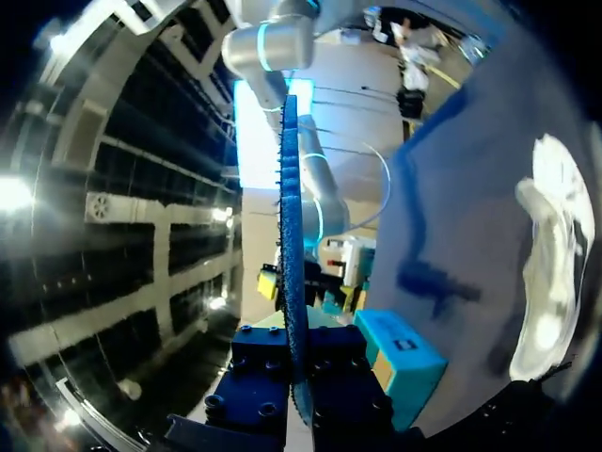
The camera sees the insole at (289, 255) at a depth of 8 centimeters.
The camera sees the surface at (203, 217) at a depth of 489 centimeters.
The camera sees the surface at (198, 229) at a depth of 475 centimeters.
